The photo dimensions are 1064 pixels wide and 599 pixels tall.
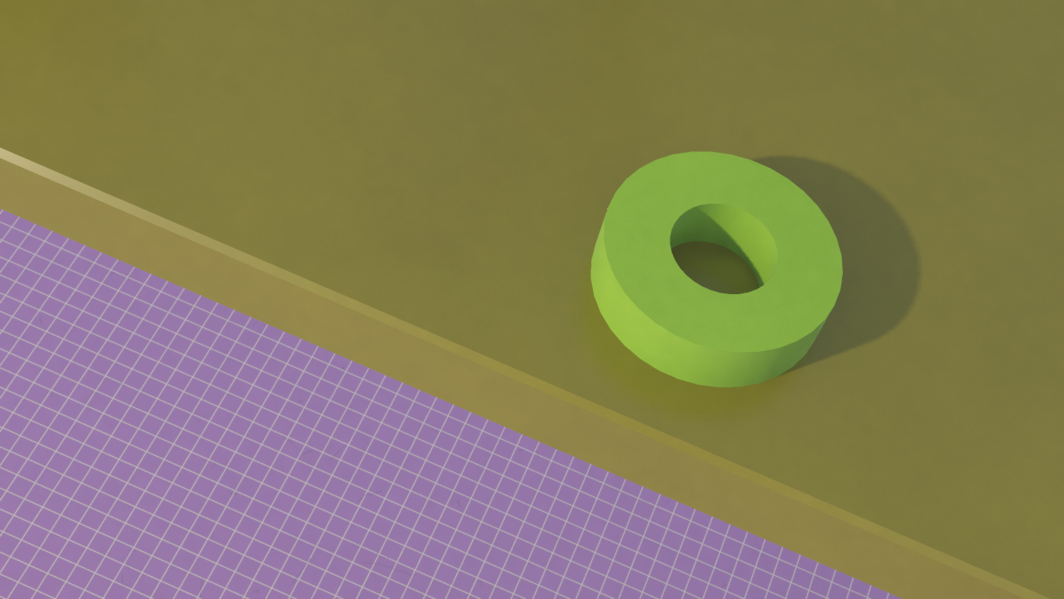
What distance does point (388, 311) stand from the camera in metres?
0.50

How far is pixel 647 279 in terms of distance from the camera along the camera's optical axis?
0.49m

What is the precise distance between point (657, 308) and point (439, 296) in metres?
0.06

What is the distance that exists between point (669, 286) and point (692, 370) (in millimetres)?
25

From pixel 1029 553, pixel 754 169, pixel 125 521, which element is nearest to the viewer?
pixel 1029 553

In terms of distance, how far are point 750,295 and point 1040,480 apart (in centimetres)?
9.9

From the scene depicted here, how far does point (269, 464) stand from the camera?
1435mm

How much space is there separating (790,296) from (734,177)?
43mm

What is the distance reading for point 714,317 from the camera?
49.1 centimetres

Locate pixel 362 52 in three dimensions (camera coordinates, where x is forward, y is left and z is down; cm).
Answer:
(54.8, 5.3, -7.7)

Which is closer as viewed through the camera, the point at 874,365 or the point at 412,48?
the point at 874,365

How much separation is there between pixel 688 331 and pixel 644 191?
4.9 centimetres

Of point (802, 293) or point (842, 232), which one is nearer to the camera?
point (802, 293)

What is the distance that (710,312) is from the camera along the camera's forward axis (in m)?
0.49

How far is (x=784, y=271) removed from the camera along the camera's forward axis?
0.50 metres

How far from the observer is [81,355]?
146.2 centimetres

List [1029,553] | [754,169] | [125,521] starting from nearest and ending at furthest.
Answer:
[1029,553] → [754,169] → [125,521]

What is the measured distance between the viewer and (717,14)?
0.58 m

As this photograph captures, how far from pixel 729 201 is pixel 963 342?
8.3 centimetres

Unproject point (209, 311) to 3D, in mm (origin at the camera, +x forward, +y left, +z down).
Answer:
(1507, 277, 10)

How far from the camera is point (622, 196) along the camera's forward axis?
1.670 ft

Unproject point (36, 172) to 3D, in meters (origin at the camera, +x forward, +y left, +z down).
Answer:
(0.504, 0.142, -0.037)
